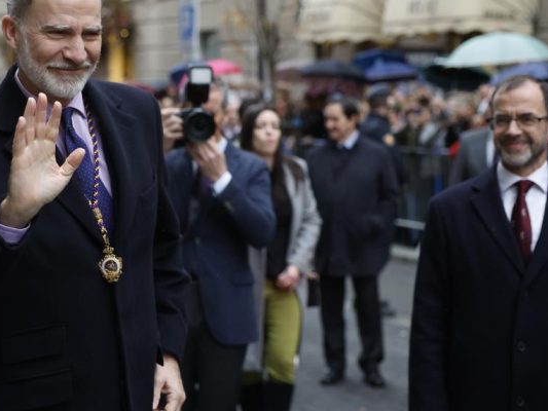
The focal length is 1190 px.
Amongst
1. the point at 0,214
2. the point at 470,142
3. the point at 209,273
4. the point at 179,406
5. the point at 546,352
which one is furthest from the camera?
the point at 470,142

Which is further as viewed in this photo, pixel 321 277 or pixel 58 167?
pixel 321 277

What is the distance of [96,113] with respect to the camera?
3.09 meters

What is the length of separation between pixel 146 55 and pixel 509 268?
30459 mm

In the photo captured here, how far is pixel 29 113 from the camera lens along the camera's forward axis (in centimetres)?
264

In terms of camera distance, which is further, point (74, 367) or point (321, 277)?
point (321, 277)

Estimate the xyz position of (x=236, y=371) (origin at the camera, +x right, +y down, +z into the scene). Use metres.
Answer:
(-0.18, 0.81, 5.81)

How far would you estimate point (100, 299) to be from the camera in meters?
2.95

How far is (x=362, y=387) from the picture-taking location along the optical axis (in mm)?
8340

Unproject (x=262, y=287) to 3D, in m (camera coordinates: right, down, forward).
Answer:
(-0.06, 0.45, 6.52)

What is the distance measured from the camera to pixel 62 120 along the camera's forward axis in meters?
2.99

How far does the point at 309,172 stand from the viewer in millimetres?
9052

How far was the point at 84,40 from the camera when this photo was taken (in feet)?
9.55

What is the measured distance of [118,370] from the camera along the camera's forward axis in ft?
9.86

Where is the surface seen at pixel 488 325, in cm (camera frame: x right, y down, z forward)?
(73, 40, 407)

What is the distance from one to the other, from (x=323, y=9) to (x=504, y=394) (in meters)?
19.5

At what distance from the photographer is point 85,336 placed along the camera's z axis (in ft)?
9.63

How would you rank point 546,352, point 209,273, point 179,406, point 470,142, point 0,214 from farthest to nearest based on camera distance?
point 470,142 → point 209,273 → point 546,352 → point 179,406 → point 0,214

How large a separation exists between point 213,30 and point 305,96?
13.9 metres

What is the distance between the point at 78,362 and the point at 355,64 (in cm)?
1870

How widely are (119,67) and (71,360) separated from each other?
3326 centimetres

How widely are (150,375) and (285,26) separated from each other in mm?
22706

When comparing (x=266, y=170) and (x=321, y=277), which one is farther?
(x=321, y=277)
